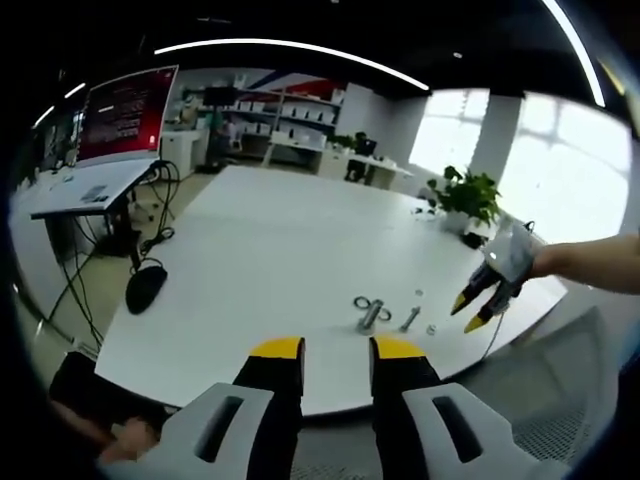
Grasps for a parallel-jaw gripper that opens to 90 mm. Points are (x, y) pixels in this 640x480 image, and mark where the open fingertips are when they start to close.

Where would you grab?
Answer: [[356, 316], [387, 312]]

